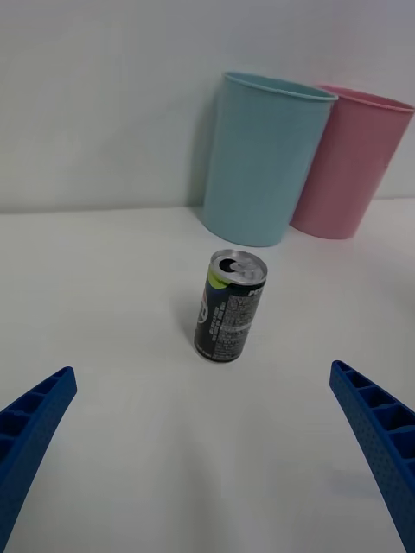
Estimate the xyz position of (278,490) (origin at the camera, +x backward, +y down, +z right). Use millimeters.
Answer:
(-246, 155, 53)

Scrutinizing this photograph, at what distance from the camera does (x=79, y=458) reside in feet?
0.800

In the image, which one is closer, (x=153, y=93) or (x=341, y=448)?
(x=341, y=448)

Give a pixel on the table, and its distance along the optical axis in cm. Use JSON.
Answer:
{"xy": [105, 285], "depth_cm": 41.3}

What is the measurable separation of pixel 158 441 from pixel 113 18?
49.2cm

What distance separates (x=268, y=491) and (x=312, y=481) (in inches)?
1.45

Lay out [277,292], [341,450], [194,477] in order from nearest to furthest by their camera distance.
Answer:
[194,477]
[341,450]
[277,292]

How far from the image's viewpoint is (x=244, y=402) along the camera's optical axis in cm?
30.3

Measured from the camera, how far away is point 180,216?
590mm

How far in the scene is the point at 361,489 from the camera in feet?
0.841

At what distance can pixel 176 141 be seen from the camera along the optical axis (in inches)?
21.51

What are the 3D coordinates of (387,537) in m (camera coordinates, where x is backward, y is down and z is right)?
(-0.234, 0.180, 0.126)

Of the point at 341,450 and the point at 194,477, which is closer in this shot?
the point at 194,477

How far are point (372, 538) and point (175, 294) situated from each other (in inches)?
11.40

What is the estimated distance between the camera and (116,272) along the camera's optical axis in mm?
437

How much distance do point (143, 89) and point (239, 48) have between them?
15.5cm

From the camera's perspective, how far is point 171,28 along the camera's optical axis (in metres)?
0.455

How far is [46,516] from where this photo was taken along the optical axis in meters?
0.213
